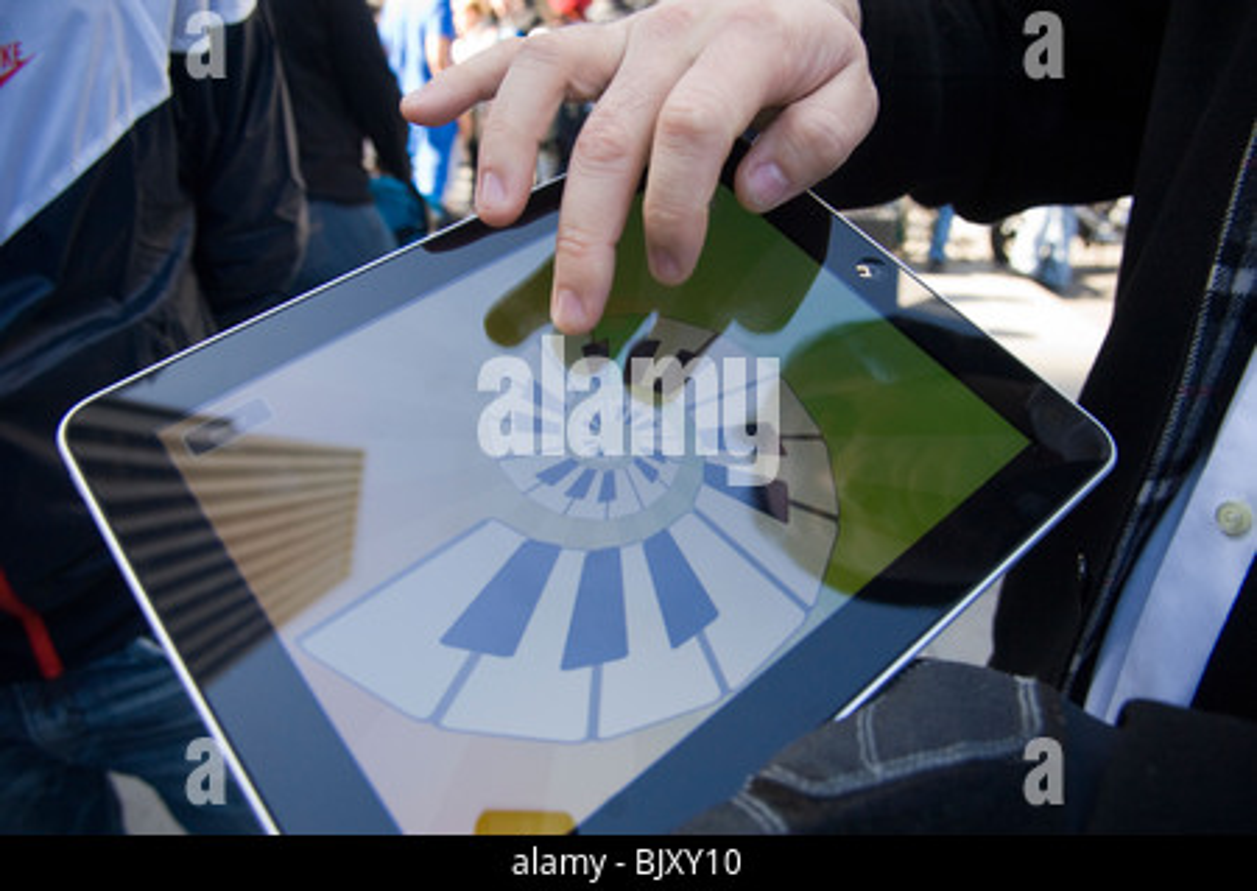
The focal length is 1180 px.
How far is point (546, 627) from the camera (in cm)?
32.8
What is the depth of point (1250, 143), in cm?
36.8
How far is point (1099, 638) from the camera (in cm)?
40.8
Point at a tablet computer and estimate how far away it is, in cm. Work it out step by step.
Position in the image: (565, 515)
Edges: (129, 582), (1101, 431)
Span in pixels = √((1101 − 129)² + (582 − 431)²) = 984 px
Actual span ≈ 29.0 cm
Depth = focal length × actual span / span in pixels = 1180 × 29.0 / 984 = 34.8 cm
